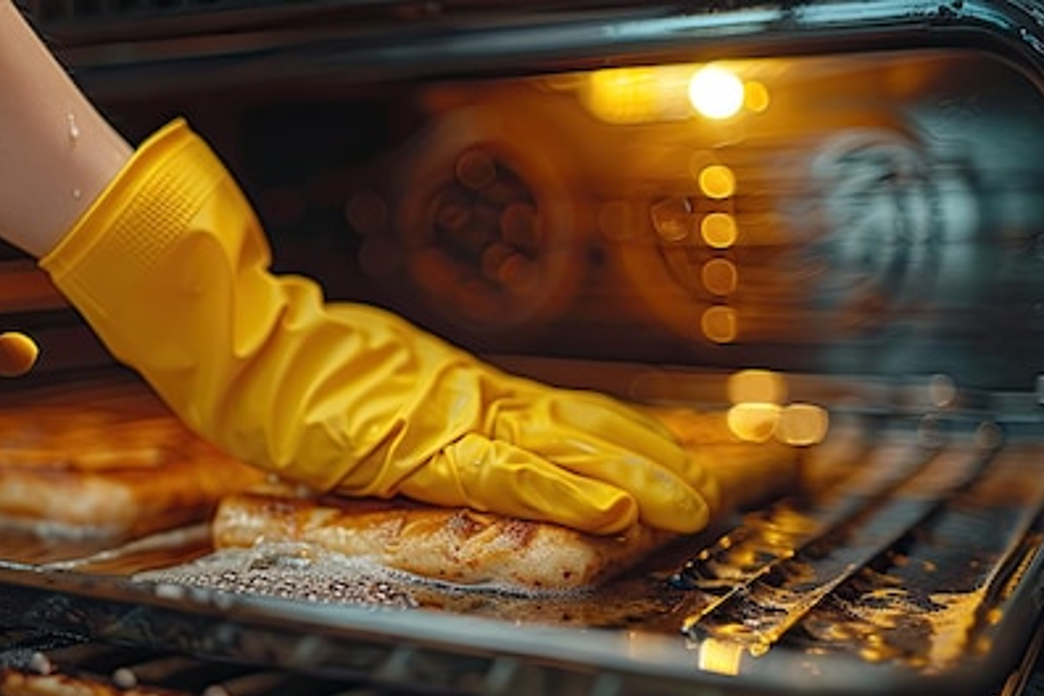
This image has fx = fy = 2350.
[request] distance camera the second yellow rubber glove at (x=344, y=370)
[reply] roughly 90.4 cm
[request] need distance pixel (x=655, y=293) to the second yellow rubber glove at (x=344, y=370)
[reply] roughly 39.2 cm
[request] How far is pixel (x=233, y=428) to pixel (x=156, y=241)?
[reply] roughly 8.6 cm
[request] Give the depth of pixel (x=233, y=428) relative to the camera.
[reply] roughly 91.0 cm
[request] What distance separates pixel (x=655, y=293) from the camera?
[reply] roughly 124.7 cm
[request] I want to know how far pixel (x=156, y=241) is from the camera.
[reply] roughly 86.7 cm
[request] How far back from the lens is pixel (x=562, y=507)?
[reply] roughly 84.9 cm
